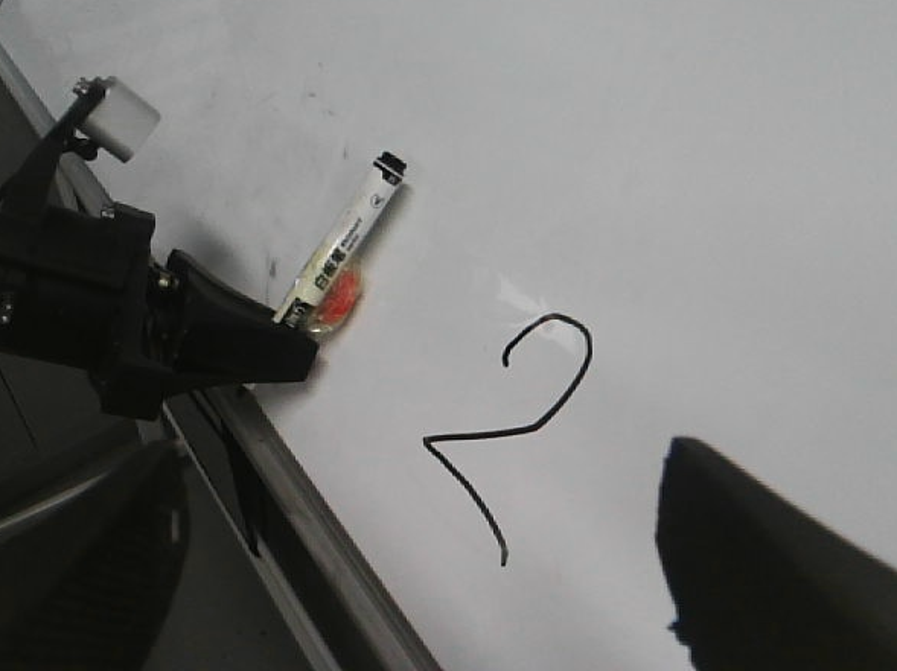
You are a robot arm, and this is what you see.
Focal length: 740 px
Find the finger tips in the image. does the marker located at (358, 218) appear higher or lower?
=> The marker located at (358, 218) is higher in the image.
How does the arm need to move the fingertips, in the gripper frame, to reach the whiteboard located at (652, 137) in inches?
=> Travel 3.4 in to the right, 1.0 in up and 7.5 in forward.
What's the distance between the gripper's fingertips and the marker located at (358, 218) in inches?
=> Approximately 9.5 in.
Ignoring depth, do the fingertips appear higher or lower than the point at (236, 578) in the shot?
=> The fingertips are higher in the shot.
